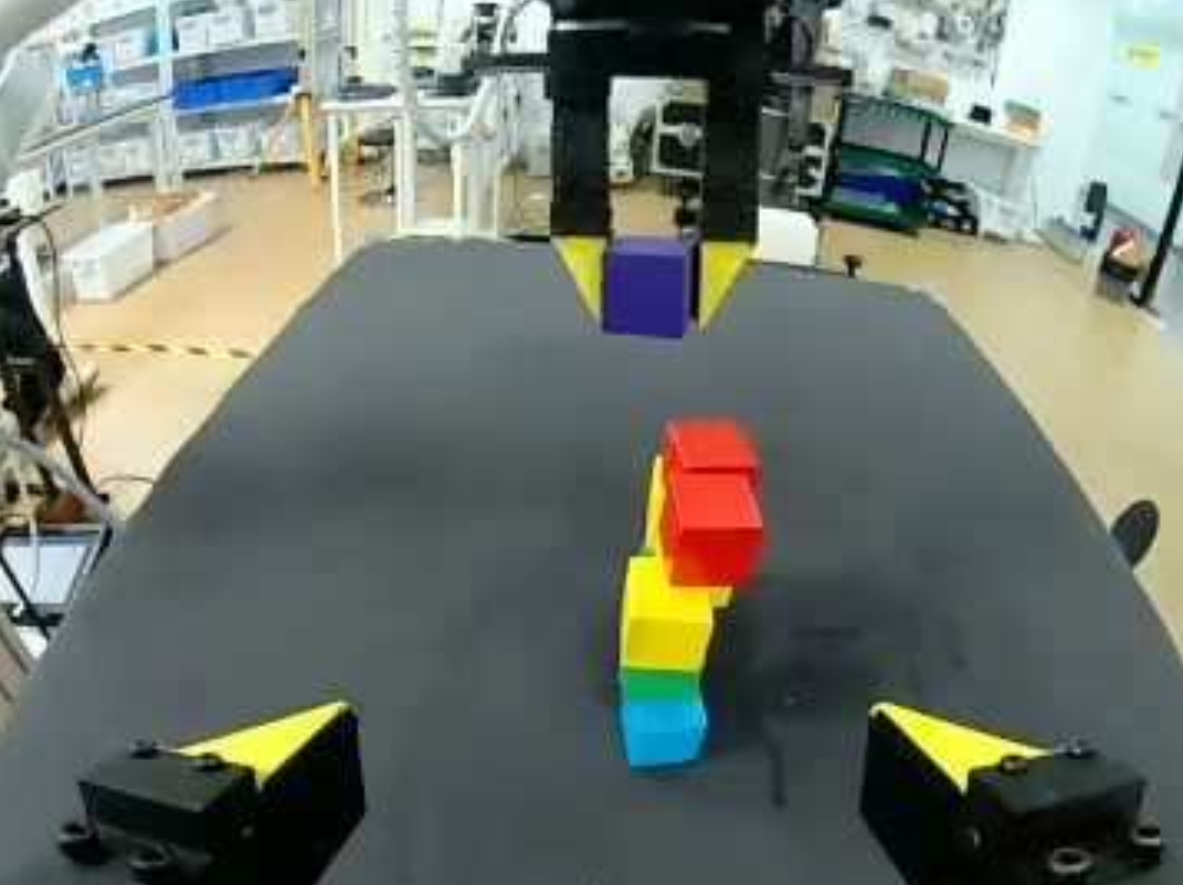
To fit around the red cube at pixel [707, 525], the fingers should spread 3.3 centimeters.
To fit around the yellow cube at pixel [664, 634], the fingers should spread 3.1 centimeters.
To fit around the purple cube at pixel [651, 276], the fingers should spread 3.0 centimeters.
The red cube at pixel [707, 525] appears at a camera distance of 23.7 centimeters.
